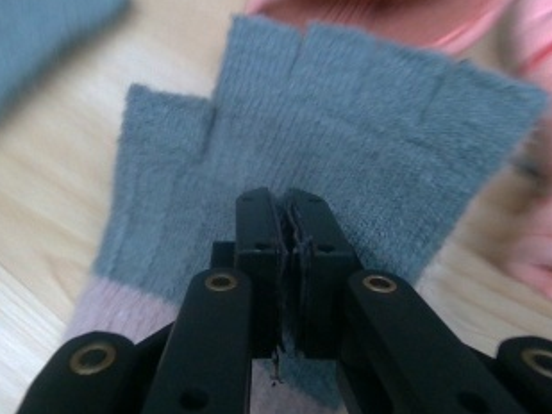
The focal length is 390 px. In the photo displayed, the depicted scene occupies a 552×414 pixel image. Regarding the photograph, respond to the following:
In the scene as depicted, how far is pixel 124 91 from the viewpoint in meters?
0.167

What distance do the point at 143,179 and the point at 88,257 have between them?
5.5 centimetres

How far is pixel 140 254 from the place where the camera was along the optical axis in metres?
0.105

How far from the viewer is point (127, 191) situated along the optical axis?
0.108 m

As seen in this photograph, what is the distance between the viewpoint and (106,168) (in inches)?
6.06

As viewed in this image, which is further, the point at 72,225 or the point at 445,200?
the point at 72,225

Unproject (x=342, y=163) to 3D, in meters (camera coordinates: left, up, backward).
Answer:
(-0.016, 0.011, -0.099)

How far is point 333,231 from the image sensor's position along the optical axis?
0.075m

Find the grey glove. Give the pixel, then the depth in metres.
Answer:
(326, 161), 0.100 metres

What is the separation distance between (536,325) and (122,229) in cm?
15.2

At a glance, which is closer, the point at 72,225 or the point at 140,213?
the point at 140,213

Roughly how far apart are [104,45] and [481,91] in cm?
15.9

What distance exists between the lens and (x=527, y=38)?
17.4cm

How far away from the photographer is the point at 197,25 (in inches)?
7.27

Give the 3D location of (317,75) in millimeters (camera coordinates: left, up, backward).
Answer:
(-11, 35, -103)

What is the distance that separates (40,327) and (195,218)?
0.078m

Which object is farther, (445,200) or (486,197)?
(486,197)

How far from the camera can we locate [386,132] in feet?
0.317
